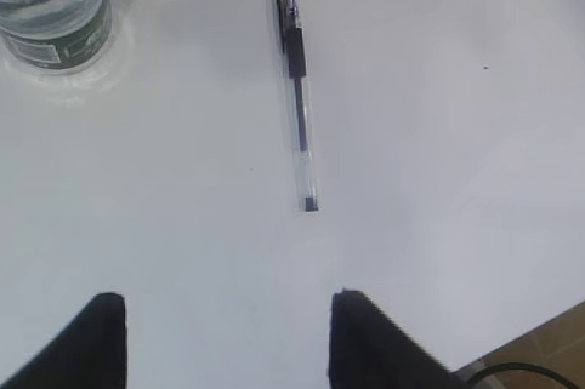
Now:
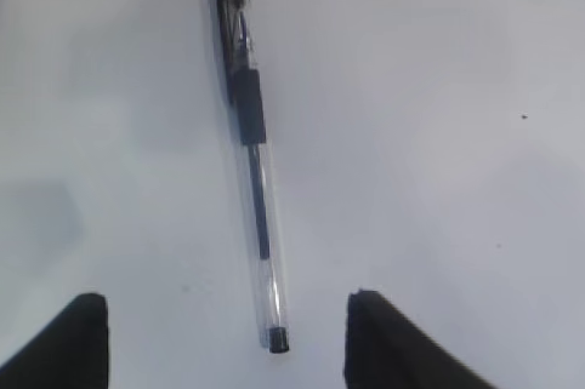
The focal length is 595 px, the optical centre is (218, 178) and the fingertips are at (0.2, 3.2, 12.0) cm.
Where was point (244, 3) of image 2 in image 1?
out of view
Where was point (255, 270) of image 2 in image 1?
[296, 159]
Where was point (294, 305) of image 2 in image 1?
[322, 183]
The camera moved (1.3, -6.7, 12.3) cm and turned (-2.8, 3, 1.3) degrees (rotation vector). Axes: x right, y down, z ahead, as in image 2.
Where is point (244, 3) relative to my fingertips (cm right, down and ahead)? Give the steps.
Same point in image 1: out of view, so can't triangulate
Depth by eye ≈ 23.5 cm
Right of the camera = (x - centre x) · depth / focal length = (244 - 218) · 23.5 / 595 = 1.0 cm
Down from the camera = (y - centre y) · depth / focal length = (3 - 178) · 23.5 / 595 = -6.9 cm
From the fingertips = (right, down, depth) - fingertips = (1.0, -6.9, 23.5) - (0.2, 3.2, 12.0) = (0.8, -10.1, 11.5) cm
Between the fingers? no
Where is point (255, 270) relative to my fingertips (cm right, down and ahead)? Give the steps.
Same point in image 1: (296, 159)
Lens distortion: small
With the camera's turn undone = (296, 159) rotated by (2.8, -3, -1.3) degrees = (264, 129)
Disparity in y = 129 - 270 = -141 px
Pixels from centre = 129 - 178 = -49 px
Depth = (focal length · move down - pixels from centre · move ahead) / disparity = (595 · (-6.7) - (-49) · 12.3) / (-141) = (-3986.5 - (-602.7)) / (-141) = -3383.8 / (-141) = 24.0 cm
Right of the camera = (x - centre x) · depth / focal length = (255 - 218) · 24.0 / 595 = 1.5 cm
Down from the camera = (y - centre y) · depth / focal length = (270 - 178) · 24.0 / 595 = 3.7 cm
From the fingertips = (right, down, depth) - fingertips = (1.5, 3.7, 24.0) - (0.2, 3.2, 12.0) = (1.3, 0.5, 12.0) cm
Between the fingers? no
